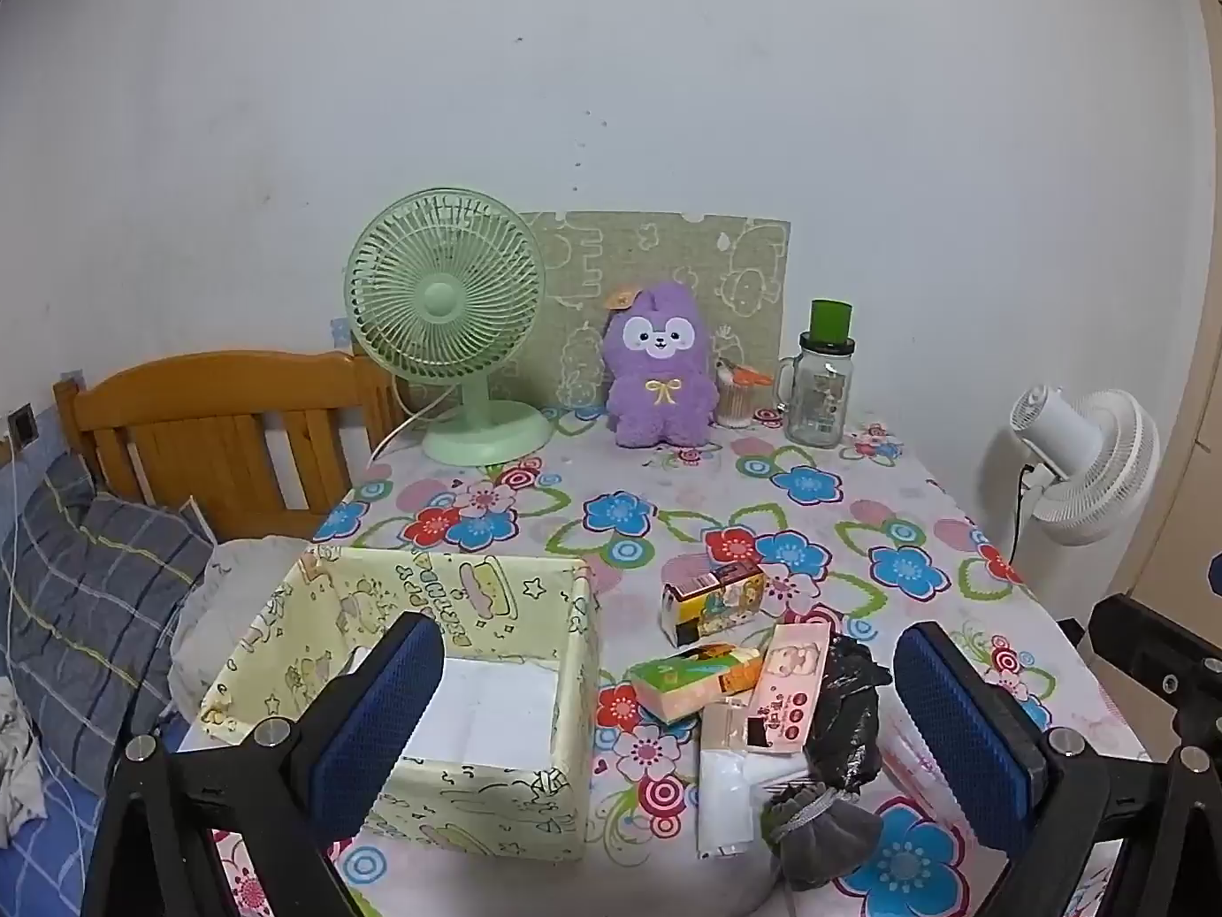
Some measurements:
Question: Which way, right or left, should you tell someone standing behind the camera and facing the same way to turn so the crumpled black bag located at column 845, row 716 is straight ahead?
Answer: Right

Question: If you slide a card upward over the picture from the bottom, which of the pink packet located at column 788, row 698 or the purple plush disappears sooner?
Answer: The pink packet

Question: Reading this photo right to left, which comes first, the white fan located at column 1083, row 464 or the grey drawstring pouch?
Answer: The white fan

Question: If an ultrasonic sensor beside the lens pinged both, which echo would return last: the purple plush or the pink packet located at column 788, row 698?
Answer: The purple plush

Question: Shifting the green desk fan located at column 453, row 326 which way, left or right in the camera view, would widen the horizontal gap between it and the pink packet located at column 788, row 698?
Answer: Left

Question: Suppose the green desk fan located at column 453, row 326 stays put and the grey drawstring pouch is blown away from it. Would the grey drawstring pouch drift to the right in the photo?
Answer: Yes

